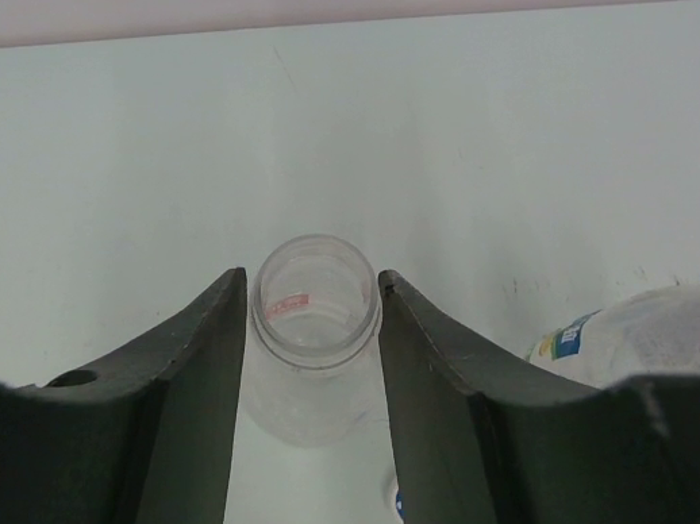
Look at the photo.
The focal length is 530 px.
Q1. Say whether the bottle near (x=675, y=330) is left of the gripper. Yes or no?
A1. No

